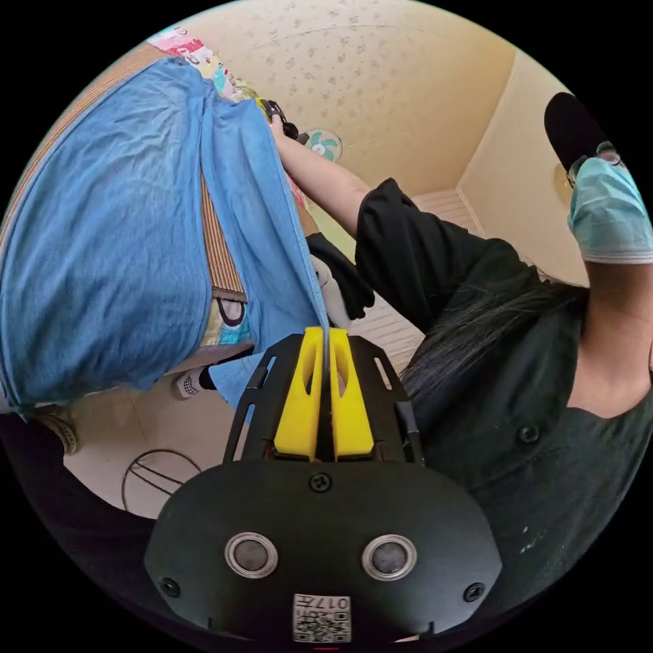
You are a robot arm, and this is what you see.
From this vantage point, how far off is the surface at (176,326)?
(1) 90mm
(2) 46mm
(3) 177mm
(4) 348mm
(3) 177mm
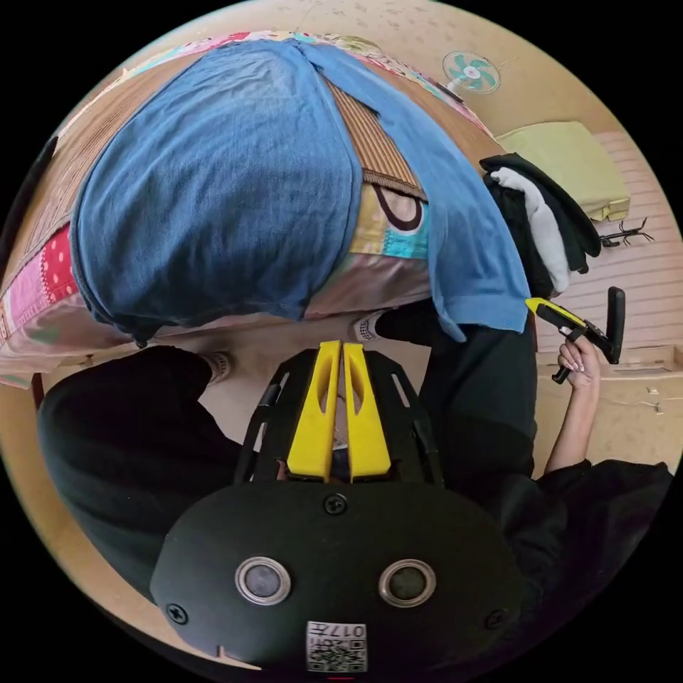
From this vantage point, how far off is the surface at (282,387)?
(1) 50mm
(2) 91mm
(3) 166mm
(2) 91mm
